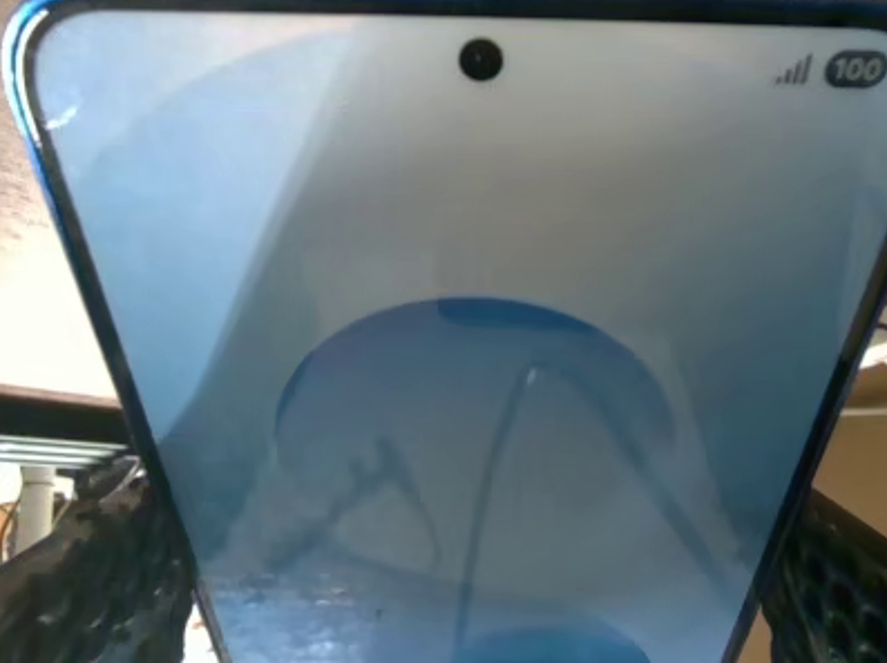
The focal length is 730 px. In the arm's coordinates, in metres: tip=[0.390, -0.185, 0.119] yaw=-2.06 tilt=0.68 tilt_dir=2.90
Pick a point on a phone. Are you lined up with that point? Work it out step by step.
Phone: pixel (488, 213)
Spot straight below the gripper: (486, 518)
Gap right in the image ~ 0.004 m
Gap up in the image ~ 0.043 m
Image right, in the arm's axes = (cos(yaw), sin(yaw)) = (cos(-2.06), sin(-2.06)) = (-0.470, -0.883)
Image up, in the arm's axes = (-sin(yaw), cos(yaw)) = (0.883, -0.470)
Move = gap right * image right + gap up * image up = 0.004 * (-0.470, -0.883) + 0.043 * (0.883, -0.470) = (0.036, -0.024) m
Goal = tip + move = (0.390, -0.185) + (0.036, -0.024) = (0.426, -0.209) m
Length of the move = sqrt(0.036**2 + (-0.024)**2) = 0.043 m
Lined up (within 0.02 m)? 0.043 >= 0.02, so no
